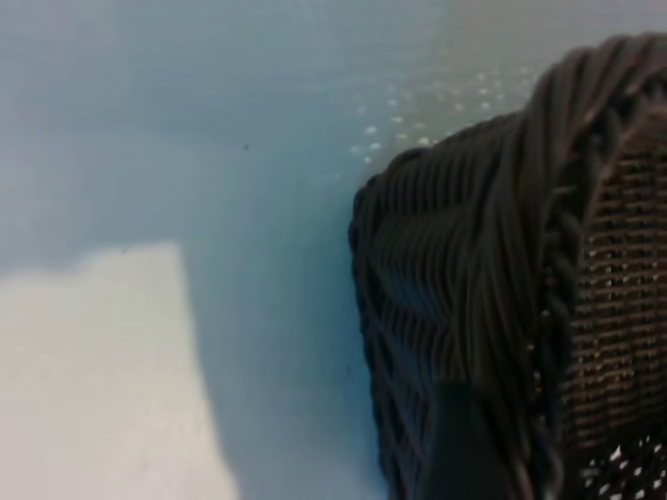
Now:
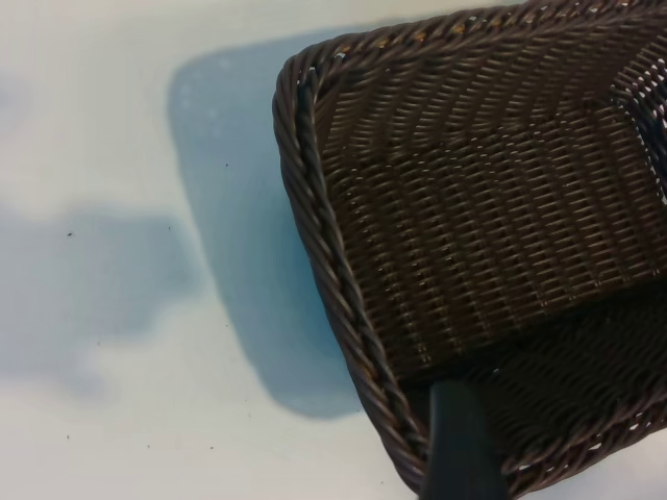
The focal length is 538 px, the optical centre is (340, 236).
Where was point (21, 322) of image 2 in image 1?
out of view
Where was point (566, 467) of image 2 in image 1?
out of view
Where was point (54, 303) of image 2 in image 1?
out of view
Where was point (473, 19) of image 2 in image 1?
out of view
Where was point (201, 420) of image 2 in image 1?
out of view
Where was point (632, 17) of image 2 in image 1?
out of view
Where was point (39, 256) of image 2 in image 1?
out of view
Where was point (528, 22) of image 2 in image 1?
out of view
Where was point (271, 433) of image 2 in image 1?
out of view
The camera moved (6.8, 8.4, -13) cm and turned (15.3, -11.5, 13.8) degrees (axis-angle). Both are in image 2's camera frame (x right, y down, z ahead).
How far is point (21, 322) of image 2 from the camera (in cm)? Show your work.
Match in image 1: out of view, so can't triangulate
Depth by eye: about 25.6 cm
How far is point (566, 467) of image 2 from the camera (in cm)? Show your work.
Match in image 1: out of view, so can't triangulate
Depth by eye: about 22.8 cm
